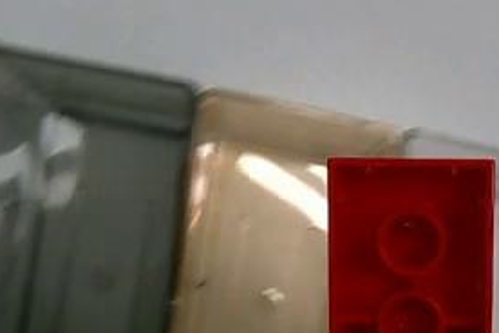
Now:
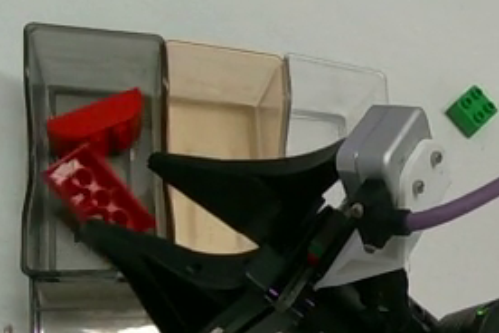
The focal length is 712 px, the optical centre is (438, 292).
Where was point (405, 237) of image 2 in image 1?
moved
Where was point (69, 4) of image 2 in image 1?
out of view
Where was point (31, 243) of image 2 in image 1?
out of view
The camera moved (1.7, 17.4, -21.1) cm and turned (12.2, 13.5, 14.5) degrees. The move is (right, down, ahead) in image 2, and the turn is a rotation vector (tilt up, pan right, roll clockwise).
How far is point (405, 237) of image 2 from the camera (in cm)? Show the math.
Same point in image 1: it moved, so can't triangulate
Depth ≈ 30.2 cm
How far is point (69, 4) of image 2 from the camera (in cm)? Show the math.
Same point in image 1: out of view, so can't triangulate
Depth ≈ 50.2 cm
